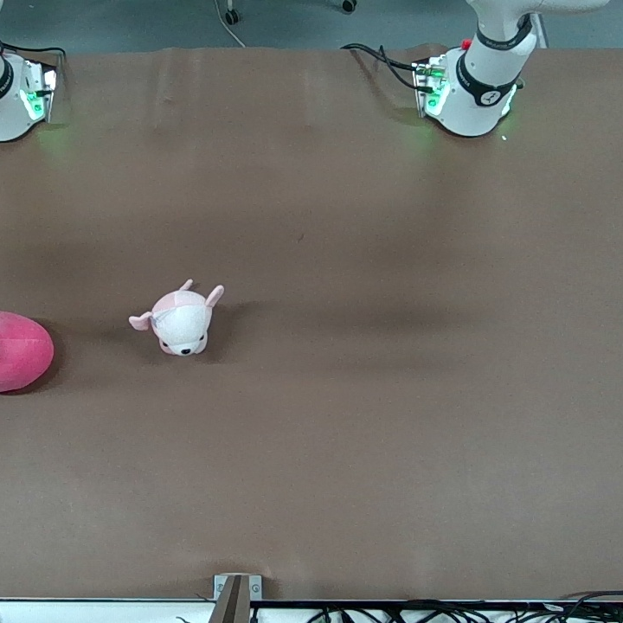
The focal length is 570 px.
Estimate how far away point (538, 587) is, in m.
0.957
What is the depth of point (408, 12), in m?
2.478
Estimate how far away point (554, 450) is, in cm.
103.2
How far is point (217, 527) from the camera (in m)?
0.998
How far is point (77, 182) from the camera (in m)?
1.250
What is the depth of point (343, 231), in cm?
119.8
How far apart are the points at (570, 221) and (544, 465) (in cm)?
52.3
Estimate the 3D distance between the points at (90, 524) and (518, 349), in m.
0.863
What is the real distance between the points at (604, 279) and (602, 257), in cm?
5.1
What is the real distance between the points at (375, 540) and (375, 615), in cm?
11.7
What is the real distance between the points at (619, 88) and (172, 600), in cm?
146.2
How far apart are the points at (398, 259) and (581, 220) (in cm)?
40.1
